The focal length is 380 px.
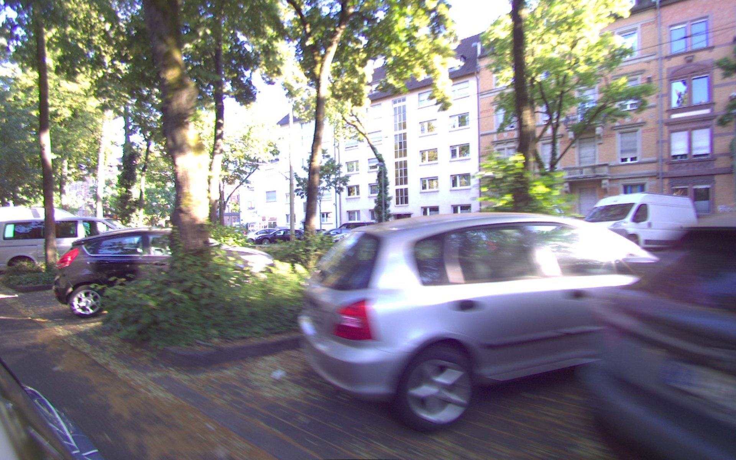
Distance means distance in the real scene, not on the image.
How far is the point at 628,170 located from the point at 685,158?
3104 millimetres

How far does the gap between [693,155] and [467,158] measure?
51.7 feet

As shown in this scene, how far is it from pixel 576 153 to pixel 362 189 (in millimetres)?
21113

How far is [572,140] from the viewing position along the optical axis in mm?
29205

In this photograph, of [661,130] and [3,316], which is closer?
[3,316]

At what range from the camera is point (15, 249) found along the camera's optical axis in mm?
12469

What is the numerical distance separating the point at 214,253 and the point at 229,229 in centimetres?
39

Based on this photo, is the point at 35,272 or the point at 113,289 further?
the point at 35,272

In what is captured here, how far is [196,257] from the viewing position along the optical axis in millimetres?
5233

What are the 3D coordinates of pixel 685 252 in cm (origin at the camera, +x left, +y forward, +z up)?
(-154, 182, -11)

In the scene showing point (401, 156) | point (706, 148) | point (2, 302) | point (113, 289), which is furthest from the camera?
point (401, 156)

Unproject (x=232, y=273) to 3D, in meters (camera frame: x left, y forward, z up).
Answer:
(1.85, 5.44, -0.62)

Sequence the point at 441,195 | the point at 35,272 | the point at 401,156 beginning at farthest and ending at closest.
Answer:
the point at 401,156 → the point at 441,195 → the point at 35,272

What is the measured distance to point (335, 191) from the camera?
1766 inches

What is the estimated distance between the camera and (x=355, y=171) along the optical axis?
4364 cm

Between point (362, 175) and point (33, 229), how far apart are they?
32.1m

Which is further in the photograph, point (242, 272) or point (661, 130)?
point (661, 130)

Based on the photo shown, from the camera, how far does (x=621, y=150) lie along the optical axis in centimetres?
2770

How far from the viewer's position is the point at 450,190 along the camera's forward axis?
36004 mm

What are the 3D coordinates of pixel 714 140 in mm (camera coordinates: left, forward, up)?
(-22445, 24360, 5428)

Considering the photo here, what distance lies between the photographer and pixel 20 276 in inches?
432

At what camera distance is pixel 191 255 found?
526 centimetres

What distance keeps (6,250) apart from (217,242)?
11.3 m
